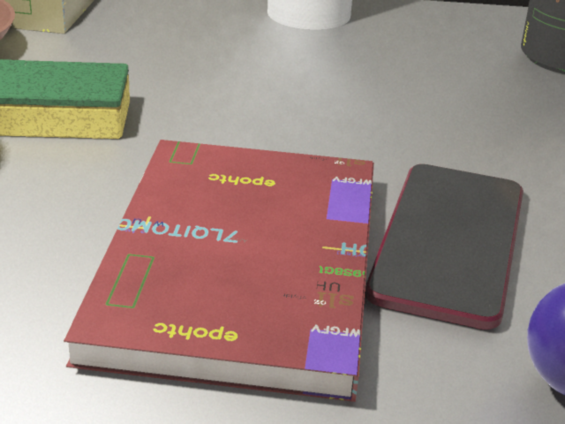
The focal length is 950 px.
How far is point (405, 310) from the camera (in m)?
0.497
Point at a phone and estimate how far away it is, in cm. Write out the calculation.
Position in the image: (448, 247)
Endpoints: (385, 232), (512, 257)
Size in the image = √((512 − 385)² + (257 − 232)²) = 129 px
True size ≈ 7.3 cm
Depth = focal length × true size ÷ size in the image = 950 × 7.3 ÷ 129 = 53.8 cm
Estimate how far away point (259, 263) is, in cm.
50.2
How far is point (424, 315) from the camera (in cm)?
49.6
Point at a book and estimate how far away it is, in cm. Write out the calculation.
Position in the image: (235, 273)
Endpoints: (107, 250), (365, 281)
Size in the image = √((365 − 107)² + (281 − 250)²) = 260 px
True size ≈ 13.7 cm
Depth = focal length × true size ÷ size in the image = 950 × 13.7 ÷ 260 = 50.1 cm
